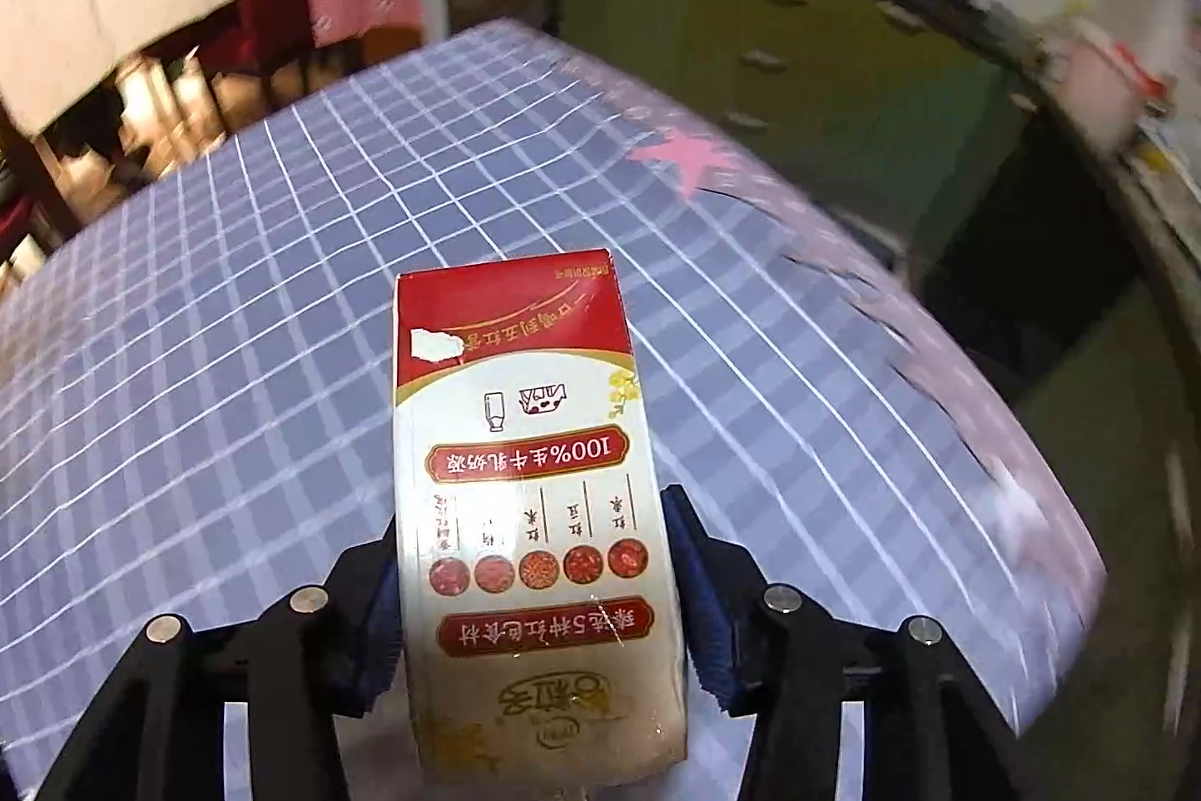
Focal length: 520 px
1. How wide do my fingers need to spread to hold the red-and-white box? Answer in a sentence.
From the image, the width of the red-and-white box is estimated at 48mm.
2. For this image, determine the depth of the red-and-white box. Answer in a sentence.
In this image, the depth of the red-and-white box is roughly 82mm.
